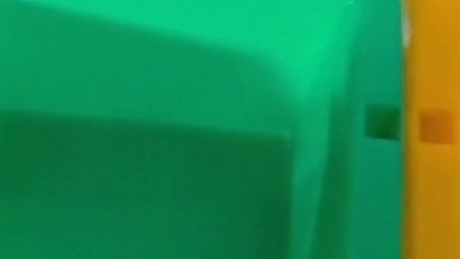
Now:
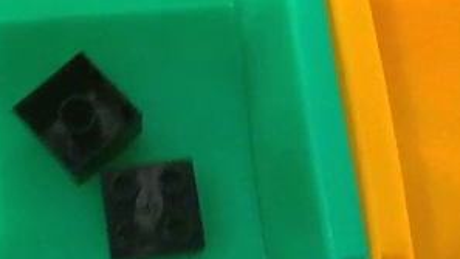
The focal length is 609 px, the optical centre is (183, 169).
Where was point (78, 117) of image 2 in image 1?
moved
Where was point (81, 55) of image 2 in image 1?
moved
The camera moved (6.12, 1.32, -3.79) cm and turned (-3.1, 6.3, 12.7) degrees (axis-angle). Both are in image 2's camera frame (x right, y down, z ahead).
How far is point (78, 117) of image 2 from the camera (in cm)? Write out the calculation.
In image 1: it moved, so can't triangulate
Depth by eye: about 20.8 cm
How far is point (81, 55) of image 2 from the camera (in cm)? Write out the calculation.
In image 1: it moved, so can't triangulate
Depth by eye: about 20.8 cm
